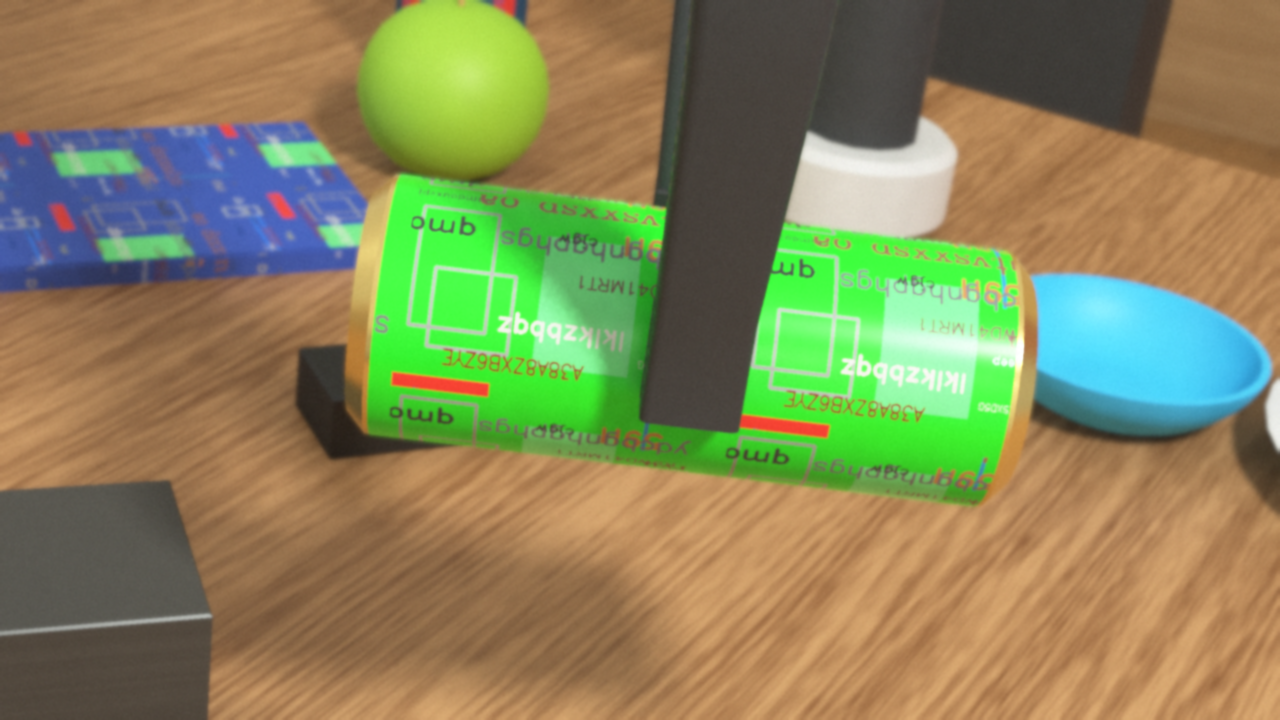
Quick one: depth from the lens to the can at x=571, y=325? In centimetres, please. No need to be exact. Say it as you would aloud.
forty-two centimetres
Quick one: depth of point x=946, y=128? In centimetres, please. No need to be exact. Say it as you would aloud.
one hundred two centimetres
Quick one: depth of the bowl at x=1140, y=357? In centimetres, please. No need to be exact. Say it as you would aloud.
eighty centimetres
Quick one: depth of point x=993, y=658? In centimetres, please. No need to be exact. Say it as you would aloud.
sixty-two centimetres
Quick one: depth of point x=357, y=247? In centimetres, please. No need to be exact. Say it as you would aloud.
eighty centimetres
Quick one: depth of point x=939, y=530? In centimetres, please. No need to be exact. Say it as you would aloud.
sixty-eight centimetres
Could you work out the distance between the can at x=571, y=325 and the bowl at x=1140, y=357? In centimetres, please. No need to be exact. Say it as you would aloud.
forty-three centimetres
